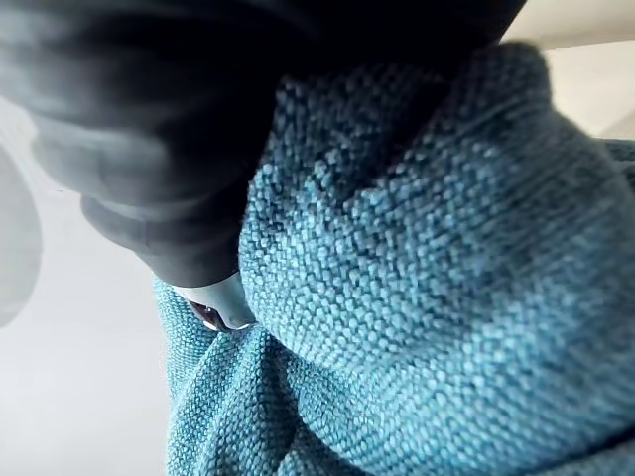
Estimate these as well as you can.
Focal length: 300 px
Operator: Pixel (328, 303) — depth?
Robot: 2.4 inches
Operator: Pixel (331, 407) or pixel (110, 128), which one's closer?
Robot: pixel (110, 128)
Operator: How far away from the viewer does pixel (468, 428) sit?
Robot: 2.3 inches
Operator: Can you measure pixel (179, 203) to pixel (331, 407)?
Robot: 2.2 inches
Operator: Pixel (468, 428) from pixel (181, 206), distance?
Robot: 2.8 inches
